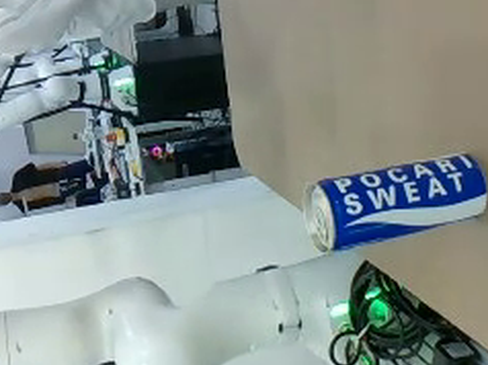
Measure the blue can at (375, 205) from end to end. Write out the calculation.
Physical size ≈ 13.8 cm
Opposite edges: (305, 219), (487, 185)
Apparent size = √((487 - 305)² + (219 - 185)²) = 185 px
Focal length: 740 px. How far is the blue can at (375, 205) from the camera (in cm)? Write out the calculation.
Distance from the camera = focal length · physical size / apparent size = 740 · 13.8 / 185 = 55.2 cm
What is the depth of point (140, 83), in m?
3.090
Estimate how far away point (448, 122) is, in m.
0.575
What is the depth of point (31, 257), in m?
1.920
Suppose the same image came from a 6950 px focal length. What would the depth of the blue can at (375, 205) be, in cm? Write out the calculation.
Distance from the camera = focal length · physical size / apparent size = 6950 · 13.8 / 185 = 518.4 cm
